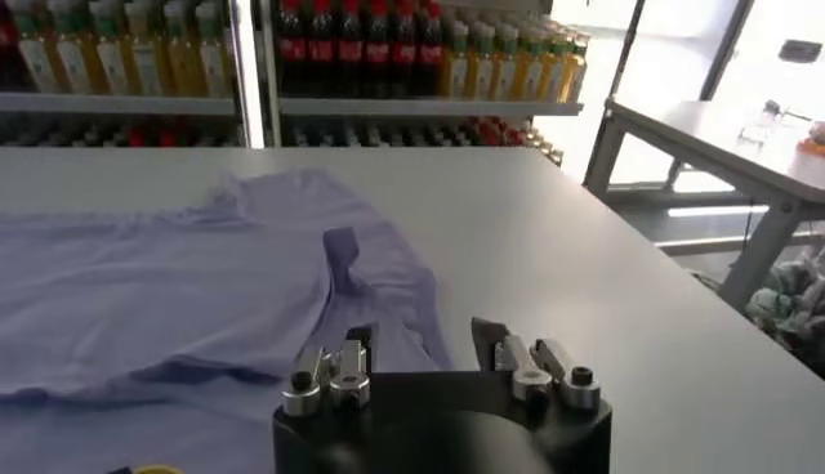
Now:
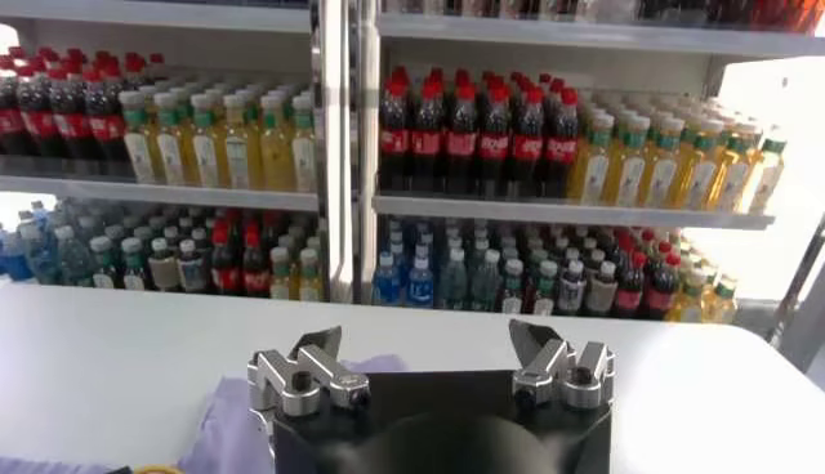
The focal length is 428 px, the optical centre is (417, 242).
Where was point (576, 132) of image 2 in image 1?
[440, 39]
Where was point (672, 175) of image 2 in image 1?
[513, 74]
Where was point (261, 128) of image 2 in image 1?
[166, 36]
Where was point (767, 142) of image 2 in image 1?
[575, 47]
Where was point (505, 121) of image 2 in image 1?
[385, 30]
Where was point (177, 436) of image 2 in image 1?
[202, 202]
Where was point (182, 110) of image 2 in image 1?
[79, 17]
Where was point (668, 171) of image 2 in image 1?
[510, 71]
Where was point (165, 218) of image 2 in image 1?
[68, 132]
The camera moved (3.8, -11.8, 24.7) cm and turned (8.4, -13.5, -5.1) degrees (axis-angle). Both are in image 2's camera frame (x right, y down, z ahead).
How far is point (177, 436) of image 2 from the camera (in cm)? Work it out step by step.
Same point in image 1: (202, 202)
Lens distortion: small
Without the rotation = (202, 202) rotated by (-8.4, 13.5, 5.1) degrees = (319, 253)
Parallax in y = 253 - 436 = -183 px
Pixels from centre = 253 - 242 = 11 px
Depth = (focal length * move down - pixels from centre * move ahead) / parallax = (428 * (-11.8) - 11 * 24.7) / (-183) = (-5050.4 - 271.7) / (-183) = -5322.1 / (-183) = 29.1 cm
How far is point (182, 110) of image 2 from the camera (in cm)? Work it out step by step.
Same point in image 1: (79, 17)
Lens distortion: small
Without the rotation = (79, 17) rotated by (-8.4, 13.5, 5.1) degrees = (247, 95)
Parallax in x = 247 - 182 = 65 px
Pixels from centre = 247 - 417 = -170 px
Depth = (focal length * move right - pixels from centre * move ahead) / parallax = (428 * 3.8 - (-170) * 24.7) / 65 = (1626.4 - (-4199)) / 65 = 5825.4 / 65 = 89.6 cm
